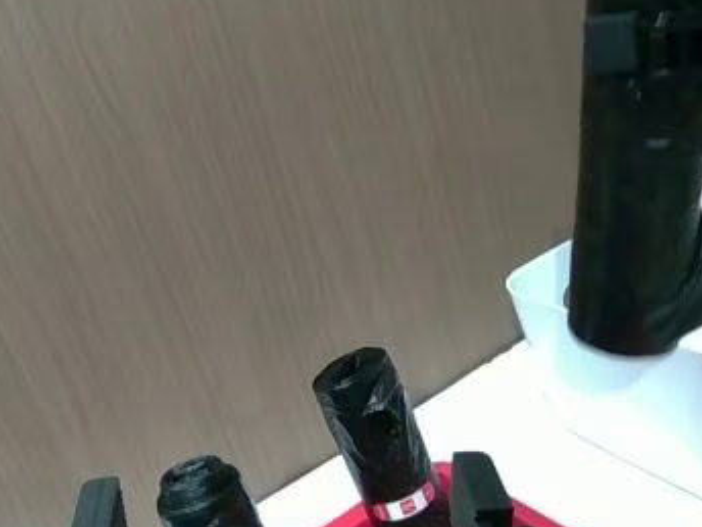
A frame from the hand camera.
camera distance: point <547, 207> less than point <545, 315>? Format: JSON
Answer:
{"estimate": false}
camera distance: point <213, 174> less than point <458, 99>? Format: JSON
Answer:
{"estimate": true}
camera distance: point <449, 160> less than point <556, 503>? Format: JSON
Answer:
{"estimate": false}
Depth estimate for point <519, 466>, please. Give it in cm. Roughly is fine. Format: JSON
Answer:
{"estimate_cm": 58}
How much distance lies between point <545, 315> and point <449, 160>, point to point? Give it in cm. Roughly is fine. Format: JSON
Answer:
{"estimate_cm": 17}
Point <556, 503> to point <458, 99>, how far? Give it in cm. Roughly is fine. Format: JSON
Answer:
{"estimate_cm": 31}
